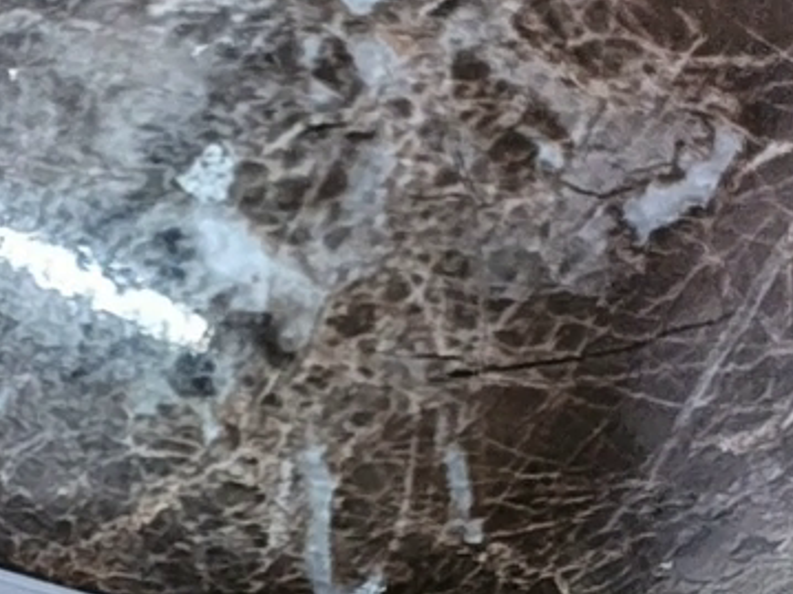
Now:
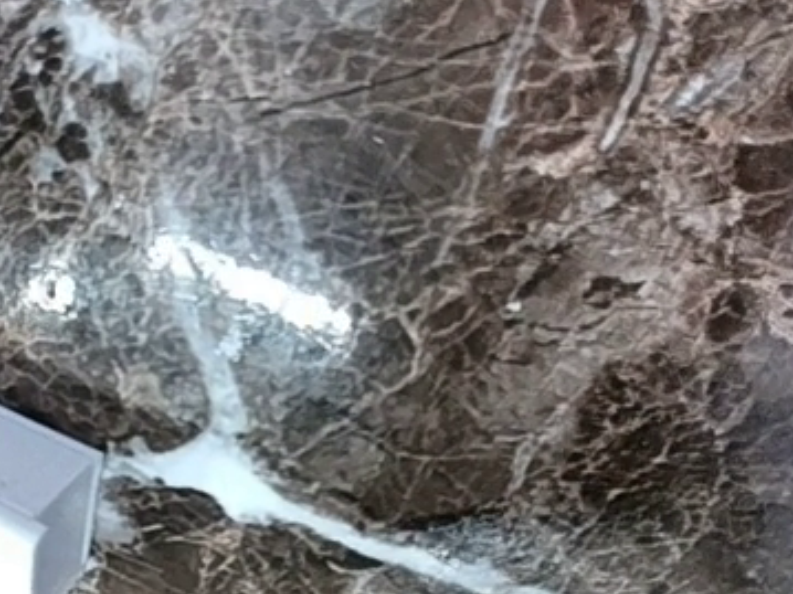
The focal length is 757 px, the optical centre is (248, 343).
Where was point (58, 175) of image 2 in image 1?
[166, 409]
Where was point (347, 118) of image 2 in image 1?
[548, 388]
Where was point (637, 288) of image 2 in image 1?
[777, 545]
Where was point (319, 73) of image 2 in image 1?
[526, 338]
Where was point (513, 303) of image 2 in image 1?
[666, 562]
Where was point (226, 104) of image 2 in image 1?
[408, 359]
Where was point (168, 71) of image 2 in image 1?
[338, 311]
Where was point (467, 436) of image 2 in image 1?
out of view
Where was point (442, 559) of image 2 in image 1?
out of view
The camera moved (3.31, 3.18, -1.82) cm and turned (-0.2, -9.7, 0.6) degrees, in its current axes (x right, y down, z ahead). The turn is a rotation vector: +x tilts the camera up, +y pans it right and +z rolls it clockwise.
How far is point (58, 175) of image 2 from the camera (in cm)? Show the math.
Same point in image 1: (166, 409)
Lens distortion: too large to triangulate
Depth ≈ 10.6 cm
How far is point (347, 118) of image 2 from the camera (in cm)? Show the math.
Same point in image 1: (548, 388)
Lens distortion: too large to triangulate
Depth ≈ 8.9 cm
